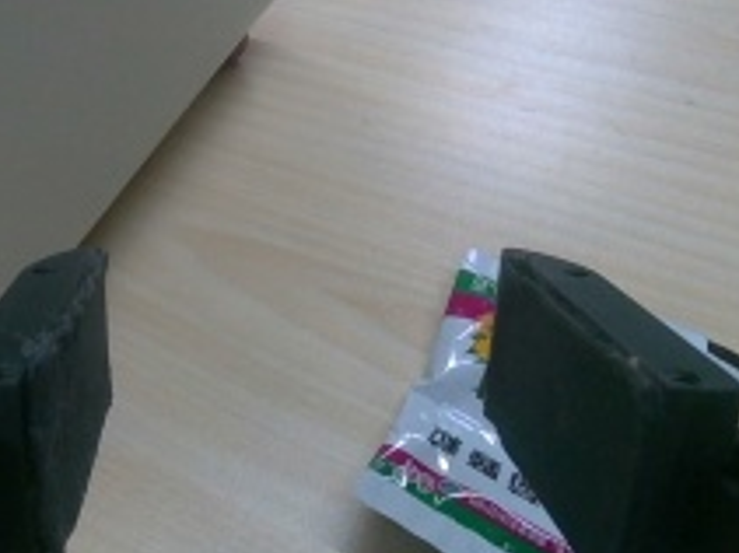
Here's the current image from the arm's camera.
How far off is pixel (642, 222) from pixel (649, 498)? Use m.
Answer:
About 0.155 m.
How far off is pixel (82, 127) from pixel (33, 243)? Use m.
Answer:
About 0.028 m.
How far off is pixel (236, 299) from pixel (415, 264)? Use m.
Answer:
About 0.048 m.
